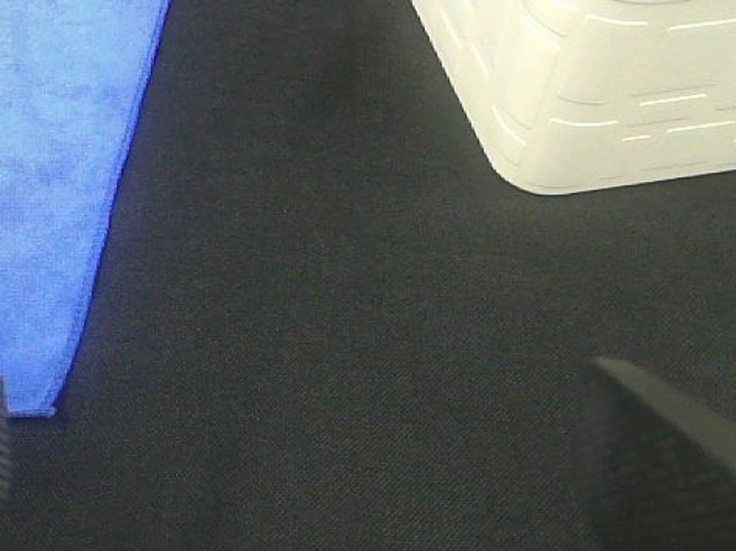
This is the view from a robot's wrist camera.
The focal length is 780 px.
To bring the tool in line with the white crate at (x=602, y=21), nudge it right.
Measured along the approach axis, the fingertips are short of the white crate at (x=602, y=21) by 24 centimetres.
